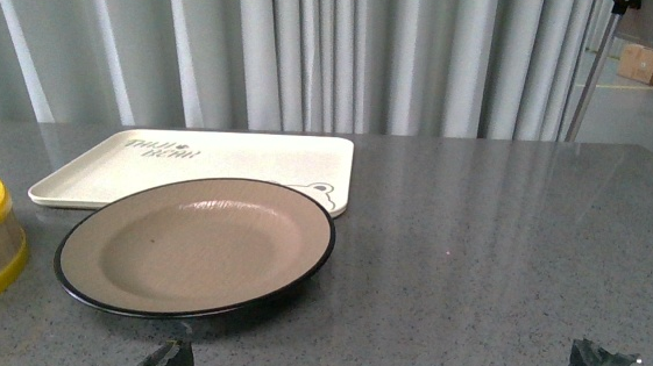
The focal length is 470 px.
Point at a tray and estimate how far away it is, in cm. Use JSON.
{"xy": [136, 160], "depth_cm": 65.8}
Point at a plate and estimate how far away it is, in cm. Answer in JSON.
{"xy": [200, 248], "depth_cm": 41.9}
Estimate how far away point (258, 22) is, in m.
0.702
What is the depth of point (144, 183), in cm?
59.2
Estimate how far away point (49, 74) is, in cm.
77.0
